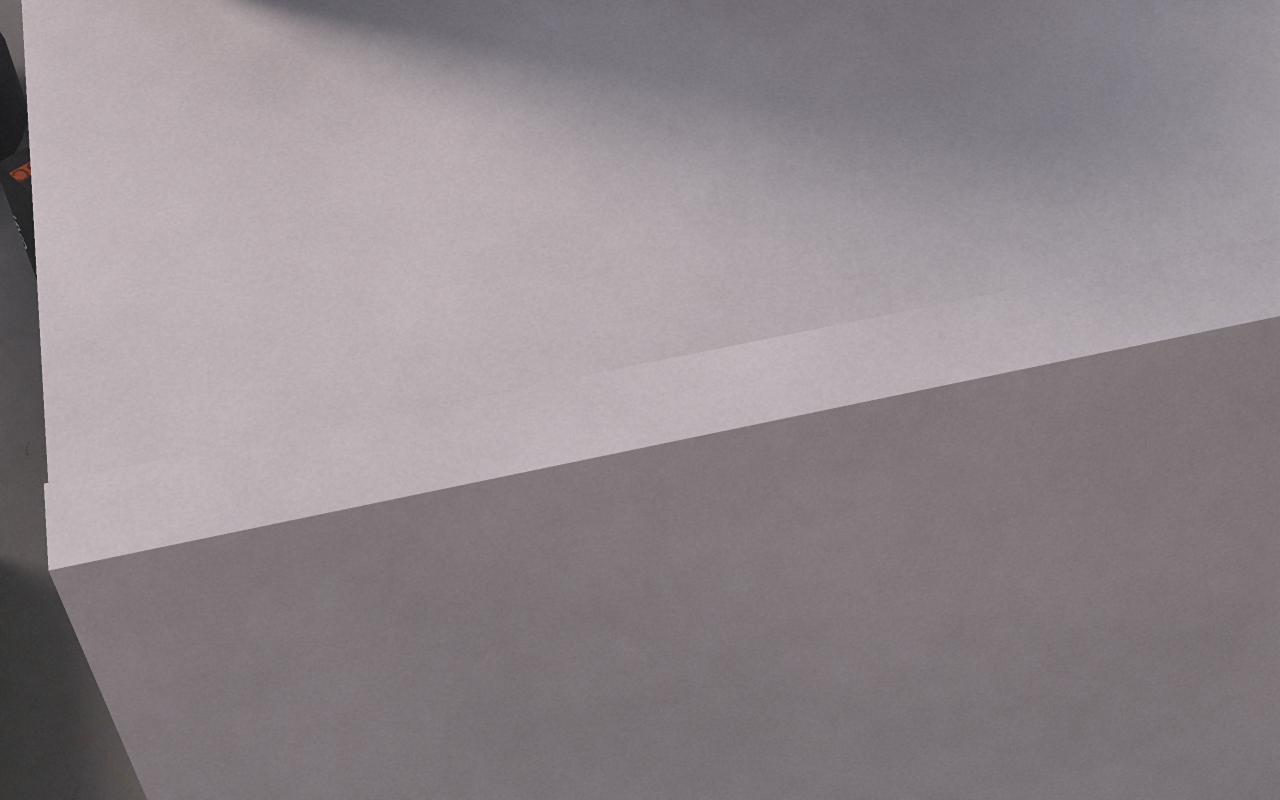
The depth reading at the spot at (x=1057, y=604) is 32.5 cm.
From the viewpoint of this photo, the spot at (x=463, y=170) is 30.7 cm away.
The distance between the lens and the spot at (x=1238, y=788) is 39.7 cm.
